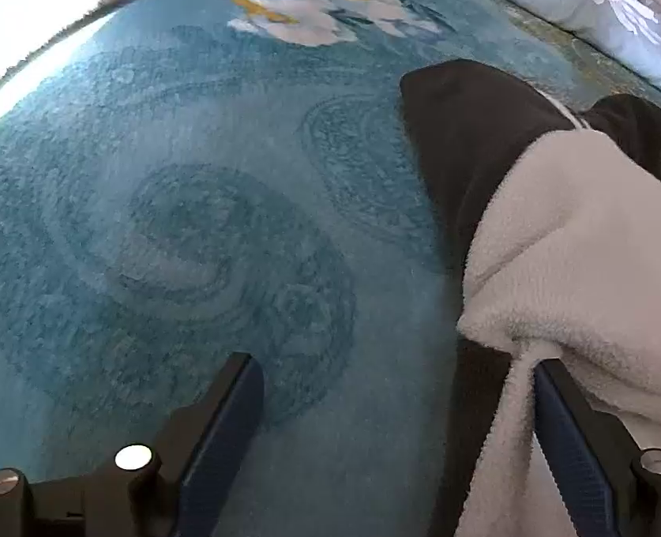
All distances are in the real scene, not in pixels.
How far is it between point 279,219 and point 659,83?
1.808ft

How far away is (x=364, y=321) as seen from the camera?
14.8 cm

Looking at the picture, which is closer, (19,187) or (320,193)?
(19,187)

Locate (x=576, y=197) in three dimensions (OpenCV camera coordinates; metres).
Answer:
(0.076, -0.021, 0.136)

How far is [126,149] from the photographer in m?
0.16

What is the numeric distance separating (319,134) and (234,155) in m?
0.04

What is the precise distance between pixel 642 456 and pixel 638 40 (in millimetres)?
583

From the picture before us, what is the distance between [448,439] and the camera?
132 millimetres

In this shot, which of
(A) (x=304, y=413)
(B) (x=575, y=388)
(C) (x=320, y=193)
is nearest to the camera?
(B) (x=575, y=388)

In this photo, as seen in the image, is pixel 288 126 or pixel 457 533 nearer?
pixel 457 533

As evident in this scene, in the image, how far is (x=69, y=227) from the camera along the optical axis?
0.13 m

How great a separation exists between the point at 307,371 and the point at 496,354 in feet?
0.22

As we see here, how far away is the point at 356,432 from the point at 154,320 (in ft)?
0.20

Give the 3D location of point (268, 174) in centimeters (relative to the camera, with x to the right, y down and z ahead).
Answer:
(-2.3, -3.4, 17.3)

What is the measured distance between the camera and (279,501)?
0.353 feet

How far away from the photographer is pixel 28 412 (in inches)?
3.85

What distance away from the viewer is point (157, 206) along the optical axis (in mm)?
148

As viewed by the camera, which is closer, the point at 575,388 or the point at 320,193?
the point at 575,388

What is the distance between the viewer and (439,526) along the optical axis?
114 millimetres

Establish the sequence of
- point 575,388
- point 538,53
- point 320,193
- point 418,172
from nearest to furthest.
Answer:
1. point 575,388
2. point 320,193
3. point 418,172
4. point 538,53

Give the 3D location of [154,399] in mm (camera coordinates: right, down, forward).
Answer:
(-44, 33, 112)

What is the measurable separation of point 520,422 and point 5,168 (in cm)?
17.3

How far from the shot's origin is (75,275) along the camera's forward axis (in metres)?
0.12
